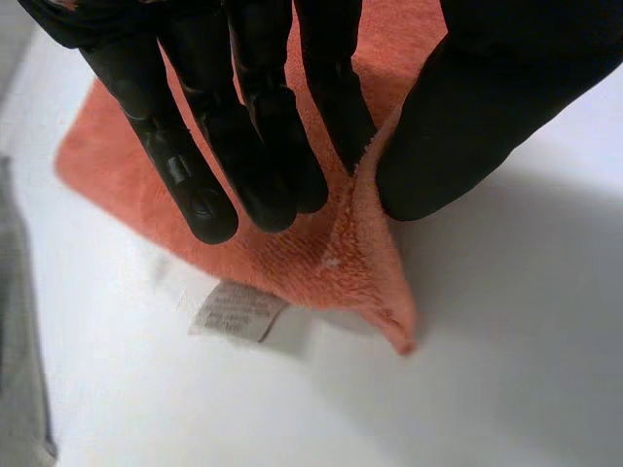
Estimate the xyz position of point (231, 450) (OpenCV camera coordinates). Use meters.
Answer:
(-0.039, 0.104, 0.184)

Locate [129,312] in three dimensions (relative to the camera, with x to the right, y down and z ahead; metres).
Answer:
(-0.118, 0.049, 0.245)

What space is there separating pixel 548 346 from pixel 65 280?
0.347 m

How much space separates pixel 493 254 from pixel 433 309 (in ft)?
0.110

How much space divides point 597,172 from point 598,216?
0.73 inches

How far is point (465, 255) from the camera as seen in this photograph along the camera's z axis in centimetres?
16.2

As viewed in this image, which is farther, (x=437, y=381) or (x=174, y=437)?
(x=174, y=437)

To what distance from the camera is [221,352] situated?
20.0 cm

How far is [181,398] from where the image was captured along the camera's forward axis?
20.4cm

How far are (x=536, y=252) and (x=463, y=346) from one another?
0.048 meters

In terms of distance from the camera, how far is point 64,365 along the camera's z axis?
286mm

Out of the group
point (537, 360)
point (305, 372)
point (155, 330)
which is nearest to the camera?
point (537, 360)

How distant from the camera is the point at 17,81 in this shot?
556 mm

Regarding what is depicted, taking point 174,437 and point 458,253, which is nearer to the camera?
point 458,253

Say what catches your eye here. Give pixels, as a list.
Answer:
- orange towel (341, 257)
- white label (236, 311)

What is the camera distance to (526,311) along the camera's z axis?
0.484 feet

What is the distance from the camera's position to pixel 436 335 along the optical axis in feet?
0.518

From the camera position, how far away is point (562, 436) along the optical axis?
0.436ft
